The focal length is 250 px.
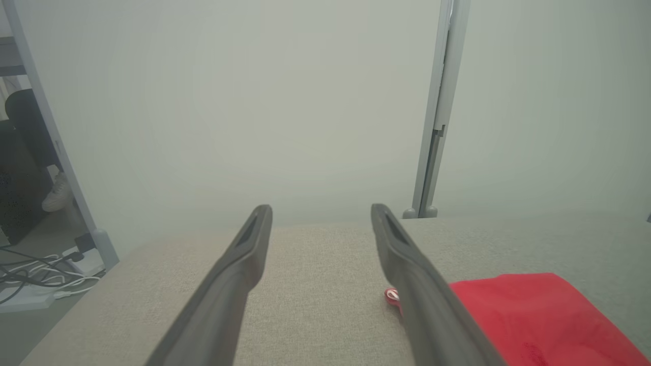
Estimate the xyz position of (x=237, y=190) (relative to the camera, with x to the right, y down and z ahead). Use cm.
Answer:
(-25.7, -1.0, 71.8)

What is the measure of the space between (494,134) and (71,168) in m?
1.20

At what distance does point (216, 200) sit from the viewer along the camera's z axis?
72.1cm

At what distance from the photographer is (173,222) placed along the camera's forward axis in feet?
2.40

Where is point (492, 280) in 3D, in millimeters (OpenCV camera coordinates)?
(205, 107, 301)

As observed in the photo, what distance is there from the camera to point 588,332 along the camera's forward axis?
8.97 inches

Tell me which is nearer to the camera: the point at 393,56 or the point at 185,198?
the point at 393,56

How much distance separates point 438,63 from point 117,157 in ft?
2.92

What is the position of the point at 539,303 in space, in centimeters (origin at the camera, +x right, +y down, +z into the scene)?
(23.1, 11.8, 25.8)

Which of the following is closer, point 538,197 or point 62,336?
point 62,336

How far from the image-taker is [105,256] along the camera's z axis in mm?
735

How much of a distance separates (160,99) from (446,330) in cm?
74.7

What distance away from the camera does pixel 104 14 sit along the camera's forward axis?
0.52 m

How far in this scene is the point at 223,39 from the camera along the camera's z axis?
57.4 centimetres

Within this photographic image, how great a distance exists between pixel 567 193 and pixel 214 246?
1135 mm

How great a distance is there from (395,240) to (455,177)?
80.1 cm

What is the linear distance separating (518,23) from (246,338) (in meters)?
0.92

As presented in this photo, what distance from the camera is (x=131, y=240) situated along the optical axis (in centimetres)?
73.4

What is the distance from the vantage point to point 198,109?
623 mm

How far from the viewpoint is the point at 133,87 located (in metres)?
0.58

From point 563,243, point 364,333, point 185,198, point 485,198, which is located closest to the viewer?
point 364,333

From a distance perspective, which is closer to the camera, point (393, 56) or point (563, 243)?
point (563, 243)

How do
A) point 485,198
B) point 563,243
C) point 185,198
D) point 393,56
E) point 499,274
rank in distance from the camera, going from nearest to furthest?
1. point 499,274
2. point 563,243
3. point 393,56
4. point 185,198
5. point 485,198
